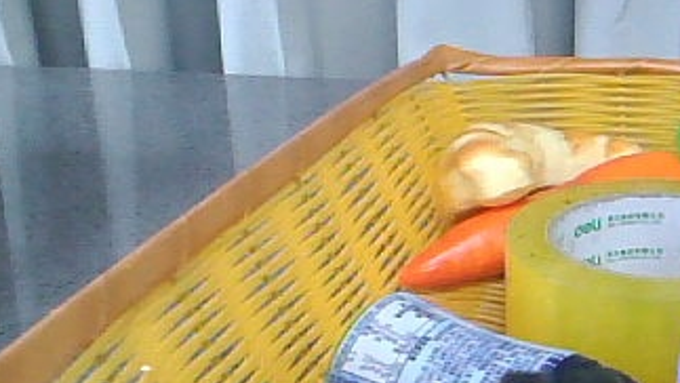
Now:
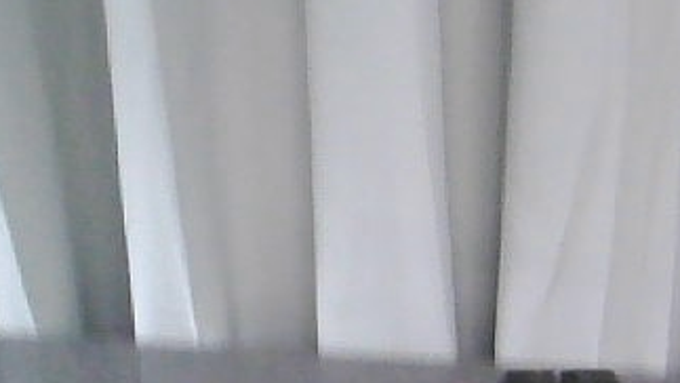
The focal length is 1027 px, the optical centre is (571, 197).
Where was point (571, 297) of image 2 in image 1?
[649, 3]
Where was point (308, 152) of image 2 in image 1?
out of view
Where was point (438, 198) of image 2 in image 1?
out of view
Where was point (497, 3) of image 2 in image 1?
out of view
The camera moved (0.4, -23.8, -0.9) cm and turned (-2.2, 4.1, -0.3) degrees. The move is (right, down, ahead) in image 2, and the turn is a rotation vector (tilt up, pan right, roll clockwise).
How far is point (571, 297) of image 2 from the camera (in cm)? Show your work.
Match in image 1: (649, 3)
Lens distortion: small
With the camera's turn undone = (649, 3) rotated by (2.2, -4.1, 0.3) degrees = (577, -37)
Disparity in y = -37 − 297 = -334 px
Pixels from centre = -37 − 197 = -234 px
Depth = (focal length × move down − pixels from centre × move ahead) / disparity = (1027 × (-23.8) − (-234) × (-0.9)) / (-334) = (-24442.6 − 210.6) / (-334) = -24653.2 / (-334) = 73.8 cm
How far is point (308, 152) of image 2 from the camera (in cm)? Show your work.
Match in image 1: out of view, so can't triangulate
Depth ≈ 74.9 cm
